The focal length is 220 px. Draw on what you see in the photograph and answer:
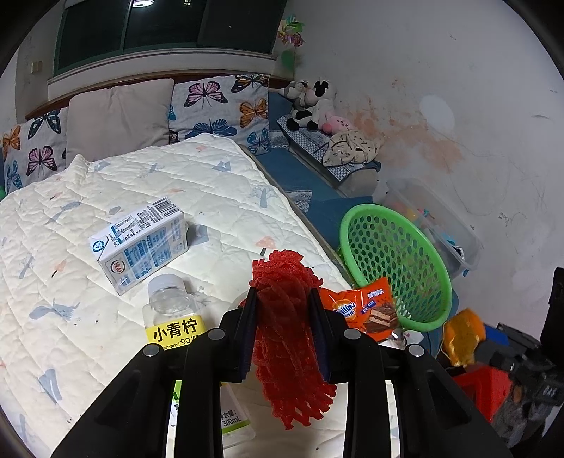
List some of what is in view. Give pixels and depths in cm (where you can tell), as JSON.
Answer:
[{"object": "milk carton", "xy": [139, 243], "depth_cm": 17.9}, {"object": "red foam fruit net", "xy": [287, 338]}, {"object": "white quilt", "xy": [105, 183], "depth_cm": 30.3}, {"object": "lime drink bottle", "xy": [172, 317], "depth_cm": 15.8}, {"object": "clear storage box", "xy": [433, 215]}]

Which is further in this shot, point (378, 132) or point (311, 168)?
point (311, 168)

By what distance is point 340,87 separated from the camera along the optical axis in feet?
3.487

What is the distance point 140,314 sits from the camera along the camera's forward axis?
18.3 cm

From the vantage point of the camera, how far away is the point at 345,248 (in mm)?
306

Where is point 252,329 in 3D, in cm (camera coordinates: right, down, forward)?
(-1.3, 4.1, 9.1)

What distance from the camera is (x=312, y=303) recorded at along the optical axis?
0.103 meters

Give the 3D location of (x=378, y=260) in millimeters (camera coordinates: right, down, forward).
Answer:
(242, 53, 501)

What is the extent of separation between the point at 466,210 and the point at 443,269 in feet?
1.904

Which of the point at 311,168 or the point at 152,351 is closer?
the point at 152,351

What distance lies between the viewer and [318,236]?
348 millimetres

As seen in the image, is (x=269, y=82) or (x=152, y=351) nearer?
(x=152, y=351)

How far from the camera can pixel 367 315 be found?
22.7cm

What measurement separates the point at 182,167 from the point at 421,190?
95.9 centimetres

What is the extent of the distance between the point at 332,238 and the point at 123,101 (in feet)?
3.701

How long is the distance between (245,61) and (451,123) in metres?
1.678

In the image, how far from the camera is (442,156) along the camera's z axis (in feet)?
2.324

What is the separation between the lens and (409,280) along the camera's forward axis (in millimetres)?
438
